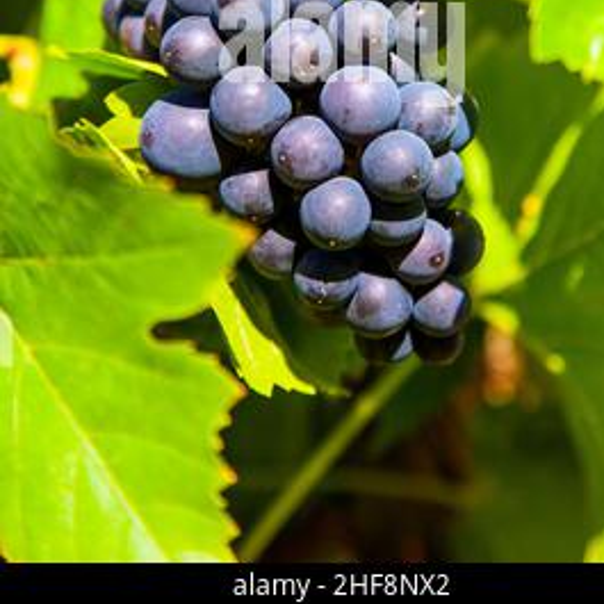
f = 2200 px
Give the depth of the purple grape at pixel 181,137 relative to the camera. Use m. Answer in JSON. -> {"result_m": 0.395}
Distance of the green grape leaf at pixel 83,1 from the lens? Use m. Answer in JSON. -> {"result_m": 0.478}
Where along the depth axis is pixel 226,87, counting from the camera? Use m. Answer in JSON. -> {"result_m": 0.388}
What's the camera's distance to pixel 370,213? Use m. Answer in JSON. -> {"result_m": 0.394}
